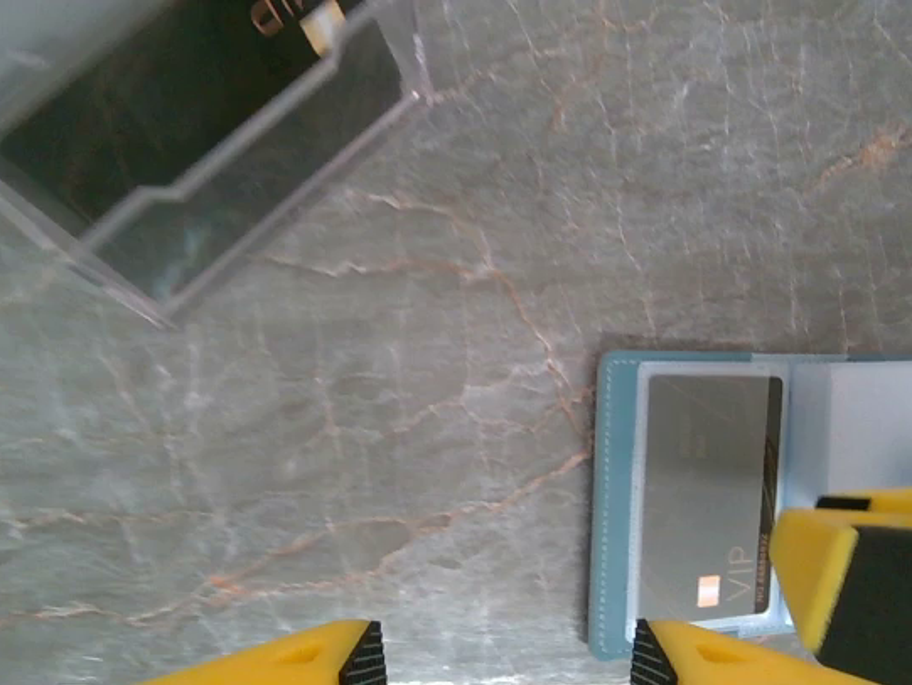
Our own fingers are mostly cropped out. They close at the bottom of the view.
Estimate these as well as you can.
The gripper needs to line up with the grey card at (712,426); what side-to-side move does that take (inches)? 2.7 in right, more or less.
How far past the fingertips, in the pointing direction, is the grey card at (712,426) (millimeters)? About 131 mm along the axis.
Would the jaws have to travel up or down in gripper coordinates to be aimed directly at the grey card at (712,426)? You'd move down.
